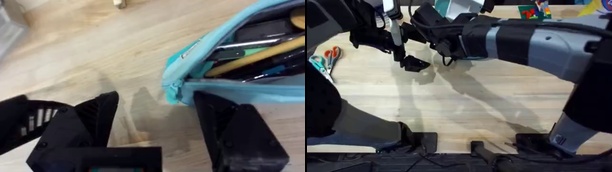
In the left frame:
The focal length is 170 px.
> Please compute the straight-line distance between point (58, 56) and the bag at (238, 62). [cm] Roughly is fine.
Roughly 33 cm.
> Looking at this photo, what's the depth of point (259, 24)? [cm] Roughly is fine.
Close to 22 cm.
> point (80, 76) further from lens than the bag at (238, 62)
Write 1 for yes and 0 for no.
1
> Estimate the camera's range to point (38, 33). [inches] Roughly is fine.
It's 15 in away.
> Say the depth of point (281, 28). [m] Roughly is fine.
I'd estimate 0.21 m.
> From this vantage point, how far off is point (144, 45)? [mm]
The depth is 295 mm.
